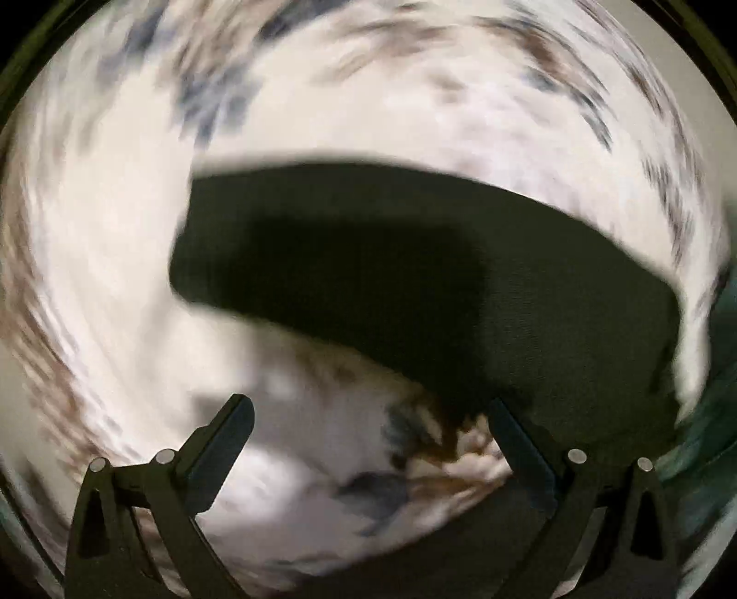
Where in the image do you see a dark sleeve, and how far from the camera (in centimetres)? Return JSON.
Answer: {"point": [415, 277], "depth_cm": 10.8}
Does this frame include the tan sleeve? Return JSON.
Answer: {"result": false}
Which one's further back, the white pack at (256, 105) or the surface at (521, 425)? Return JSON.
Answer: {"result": null}
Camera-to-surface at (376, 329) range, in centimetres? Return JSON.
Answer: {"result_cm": 10.8}
